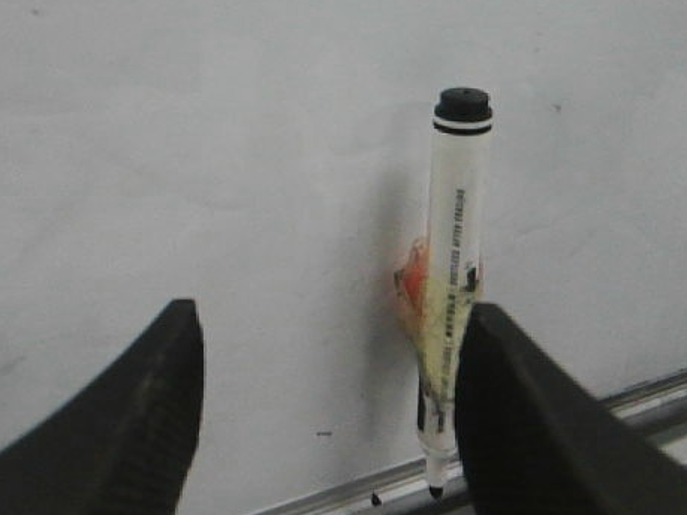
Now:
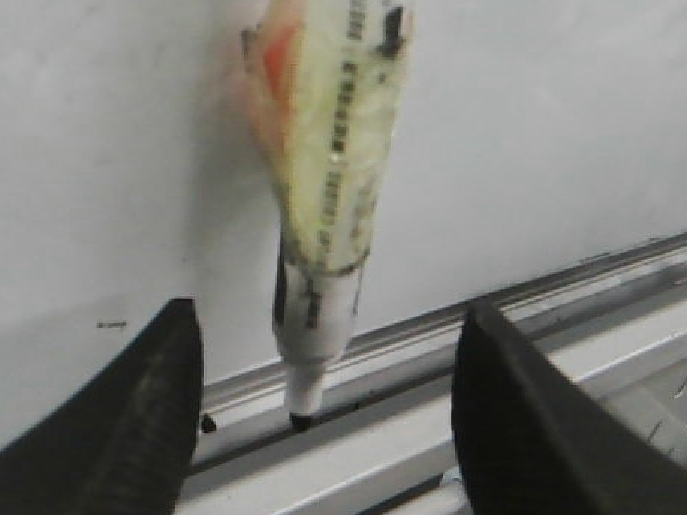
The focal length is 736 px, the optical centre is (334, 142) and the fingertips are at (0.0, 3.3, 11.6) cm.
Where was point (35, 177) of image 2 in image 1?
[297, 352]
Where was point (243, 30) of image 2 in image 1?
[394, 272]
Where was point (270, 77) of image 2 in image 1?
[411, 299]
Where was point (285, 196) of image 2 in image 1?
[422, 359]
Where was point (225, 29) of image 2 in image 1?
[385, 271]
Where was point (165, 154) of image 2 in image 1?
[355, 337]
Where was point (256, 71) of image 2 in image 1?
[403, 295]
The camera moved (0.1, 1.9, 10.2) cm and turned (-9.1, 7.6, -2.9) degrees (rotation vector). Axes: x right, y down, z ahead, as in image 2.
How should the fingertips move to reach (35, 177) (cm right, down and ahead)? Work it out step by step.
In image 1: (297, 352)
Lens distortion: small
Without the rotation = (297, 352) rotated by (9.1, -7.6, 2.9) degrees = (193, 228)
Shift in x = 193 - 35 = 158 px
Pixels from centre = 193 - 334 = -141 px
Depth = (focal length · move right - pixels from centre · move ahead) / shift = (736 · 0.1 - (-141) · 10.2) / 158 = (73.6 - (-1438.2)) / 158 = 1511.8 / 158 = 9.6 cm
Right of the camera = (x - centre x) · depth / focal length = (35 - 334) · 9.6 / 736 = -3.9 cm
Down from the camera = (y - centre y) · depth / focal length = (177 - 142) · 9.6 / 736 = 0.5 cm
Offset = (right, down, depth) - fingertips = (-3.9, 0.5, 9.6) - (0.0, 3.3, 11.6) = (-3.9, -2.8, -2.0) cm
Would the fingertips close on that exact spot? no
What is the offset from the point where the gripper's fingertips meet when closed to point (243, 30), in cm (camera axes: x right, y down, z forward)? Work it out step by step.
In image 1: (394, 272)
Lens distortion: small
Without the rotation = (394, 272) rotated by (9.1, -7.6, 2.9) degrees = (292, 154)
Shift in y = 154 - 30 = 124 px
Pixels from centre = 154 - 142 = 12 px
Depth = (focal length · move down - pixels from centre · move ahead) / shift = (736 · 1.9 - 12 · 10.2) / 124 = (1398.4 - 122.4) / 124 = 1276 / 124 = 10.3 cm
Right of the camera = (x - centre x) · depth / focal length = (243 - 334) · 10.3 / 736 = -1.3 cm
Down from the camera = (y - centre y) · depth / focal length = (30 - 142) · 10.3 / 736 = -1.6 cm
Offset = (right, down, depth) - fingertips = (-1.3, -1.6, 10.3) - (0.0, 3.3, 11.6) = (-1.3, -4.9, -1.3) cm
Would the fingertips close on that exact spot? no
